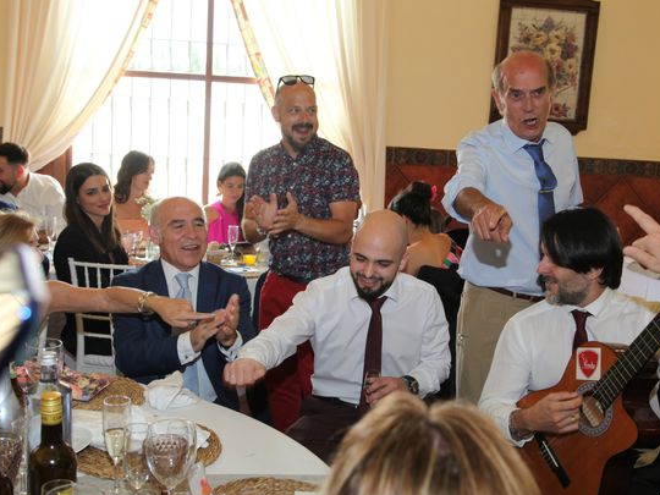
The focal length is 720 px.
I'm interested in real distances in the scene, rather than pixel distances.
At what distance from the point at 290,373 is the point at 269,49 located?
4137 mm

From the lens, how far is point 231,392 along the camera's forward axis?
2575 millimetres

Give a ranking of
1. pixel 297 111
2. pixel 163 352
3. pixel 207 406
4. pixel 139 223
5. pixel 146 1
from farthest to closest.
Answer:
pixel 146 1, pixel 139 223, pixel 297 111, pixel 163 352, pixel 207 406

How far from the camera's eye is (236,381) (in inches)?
82.0

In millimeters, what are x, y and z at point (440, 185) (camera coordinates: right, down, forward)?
(1027, -579, 6728)

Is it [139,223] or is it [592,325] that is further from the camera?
[139,223]

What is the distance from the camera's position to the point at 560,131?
2896 mm

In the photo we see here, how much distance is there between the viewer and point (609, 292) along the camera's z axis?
228 cm

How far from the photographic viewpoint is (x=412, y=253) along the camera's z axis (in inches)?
150

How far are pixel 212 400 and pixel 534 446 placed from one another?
111cm

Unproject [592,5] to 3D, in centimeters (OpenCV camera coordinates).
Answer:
(238, -220, 661)

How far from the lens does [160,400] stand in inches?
73.8

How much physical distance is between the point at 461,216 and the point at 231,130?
463 centimetres

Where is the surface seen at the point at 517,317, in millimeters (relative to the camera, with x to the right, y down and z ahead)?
(589, 219, 2273)

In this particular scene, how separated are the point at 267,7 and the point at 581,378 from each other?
5264mm

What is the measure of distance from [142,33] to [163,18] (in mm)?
278

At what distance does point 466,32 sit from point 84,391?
5.55 m

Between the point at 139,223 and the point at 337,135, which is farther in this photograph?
the point at 337,135

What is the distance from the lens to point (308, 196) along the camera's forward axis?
3.48 metres

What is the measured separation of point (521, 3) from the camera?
6.50 meters

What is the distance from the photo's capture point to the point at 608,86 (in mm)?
6812

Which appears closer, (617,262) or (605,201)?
(617,262)

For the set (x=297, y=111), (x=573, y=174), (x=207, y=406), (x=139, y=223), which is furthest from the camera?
(x=139, y=223)
